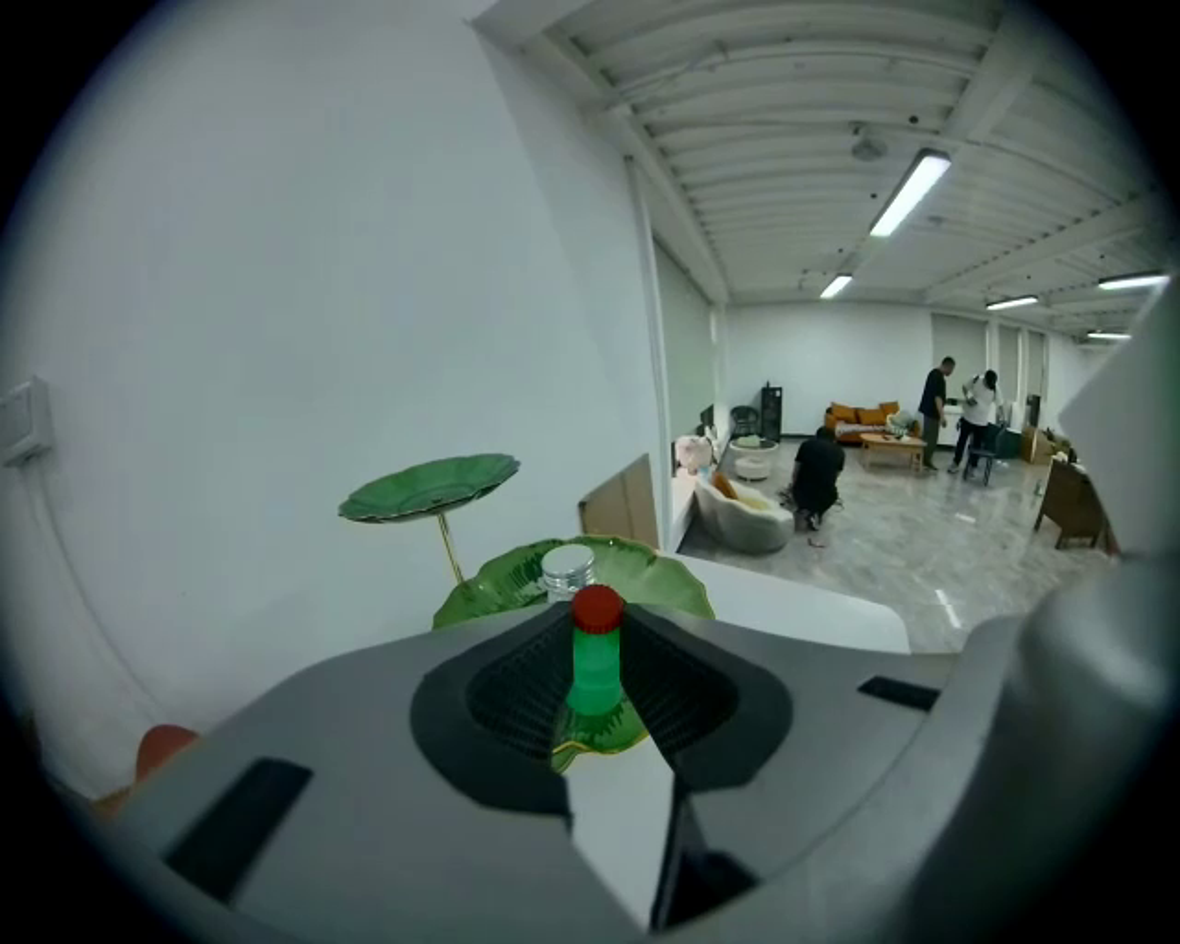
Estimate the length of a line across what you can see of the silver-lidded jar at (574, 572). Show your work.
Actual span ≈ 3.3 cm
Edges: (540, 576), (595, 570)
Span in the image = √((595 − 540)² + (576 − 570)²) = 55 px
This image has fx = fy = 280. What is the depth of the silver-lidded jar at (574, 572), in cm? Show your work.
Depth = focal length × actual span / span in the image = 280 × 3.3 / 55 = 16.8 cm
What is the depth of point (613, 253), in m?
1.041
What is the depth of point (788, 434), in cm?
492.1
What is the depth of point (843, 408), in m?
4.065
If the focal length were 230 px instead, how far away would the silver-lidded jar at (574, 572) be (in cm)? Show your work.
Depth = focal length × actual span / span in the image = 230 × 3.3 / 55 = 13.8 cm
